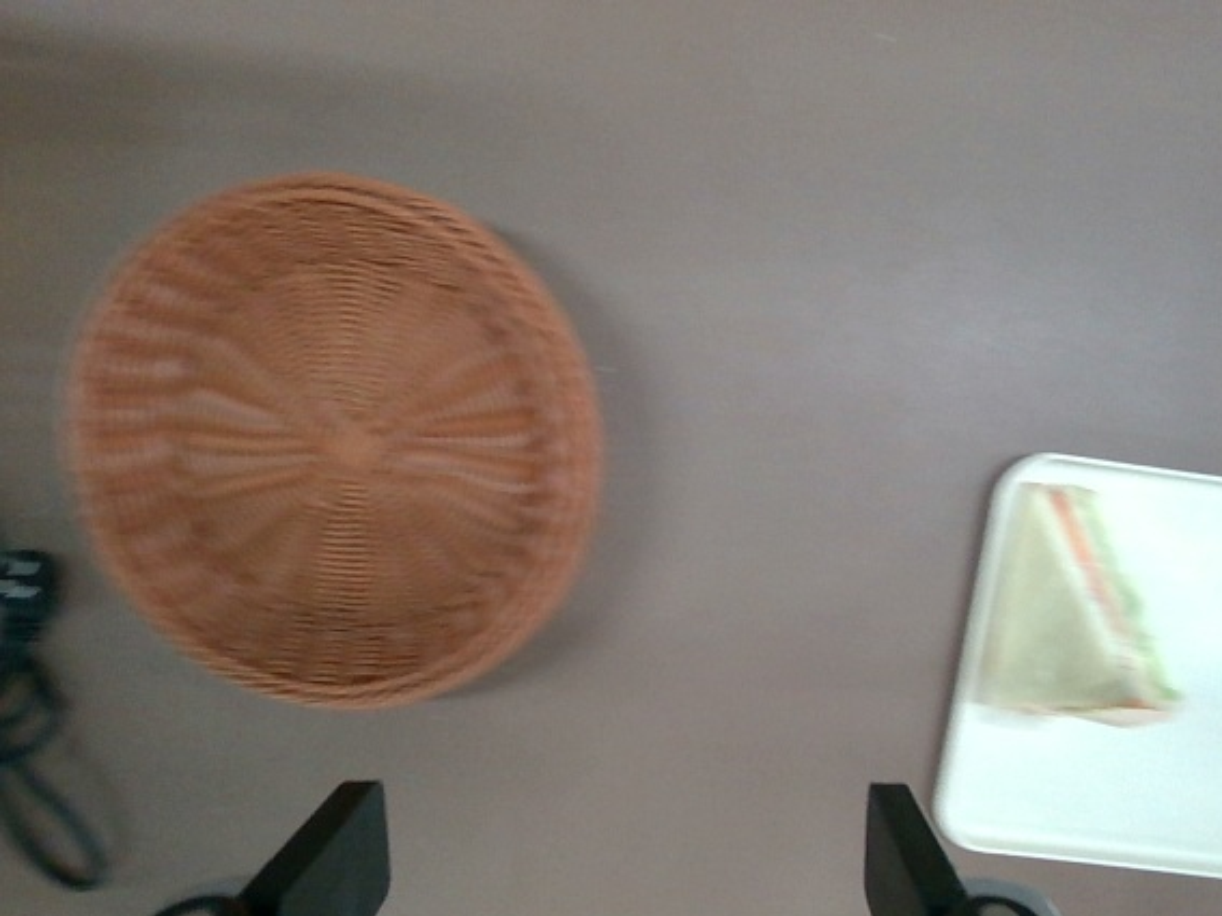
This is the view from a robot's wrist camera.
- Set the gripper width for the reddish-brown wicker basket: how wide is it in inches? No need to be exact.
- 11 inches
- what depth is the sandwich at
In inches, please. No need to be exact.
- 18 inches
